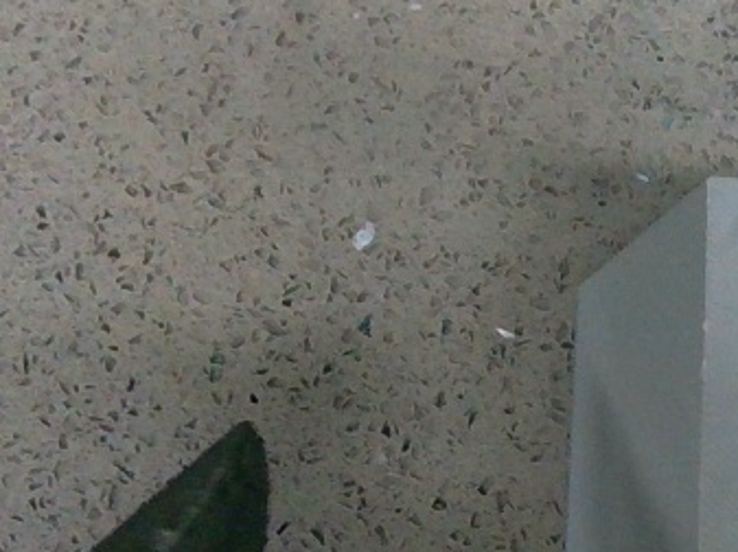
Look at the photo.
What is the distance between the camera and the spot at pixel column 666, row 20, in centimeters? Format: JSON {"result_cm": 18.2}
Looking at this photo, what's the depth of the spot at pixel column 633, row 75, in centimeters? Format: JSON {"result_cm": 18.0}
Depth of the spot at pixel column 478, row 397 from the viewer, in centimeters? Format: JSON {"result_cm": 16.9}
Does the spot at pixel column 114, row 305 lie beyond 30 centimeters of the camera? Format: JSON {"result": false}
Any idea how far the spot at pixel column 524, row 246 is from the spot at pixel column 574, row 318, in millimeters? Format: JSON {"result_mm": 18}
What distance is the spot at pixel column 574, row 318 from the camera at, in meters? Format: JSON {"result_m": 0.170}
